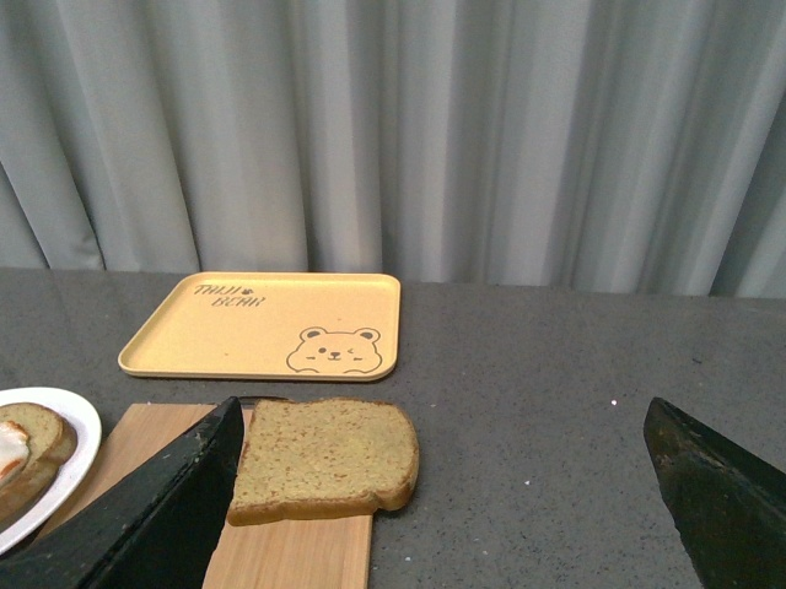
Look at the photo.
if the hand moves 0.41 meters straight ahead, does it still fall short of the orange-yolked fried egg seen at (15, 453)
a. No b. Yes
a. No

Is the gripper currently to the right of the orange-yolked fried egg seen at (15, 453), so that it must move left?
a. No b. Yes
b. Yes

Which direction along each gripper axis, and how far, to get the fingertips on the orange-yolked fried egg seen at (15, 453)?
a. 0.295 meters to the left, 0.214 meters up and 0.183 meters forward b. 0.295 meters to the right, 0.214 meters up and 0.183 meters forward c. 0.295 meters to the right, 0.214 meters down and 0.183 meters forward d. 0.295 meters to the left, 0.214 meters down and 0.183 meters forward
d. 0.295 meters to the left, 0.214 meters down and 0.183 meters forward

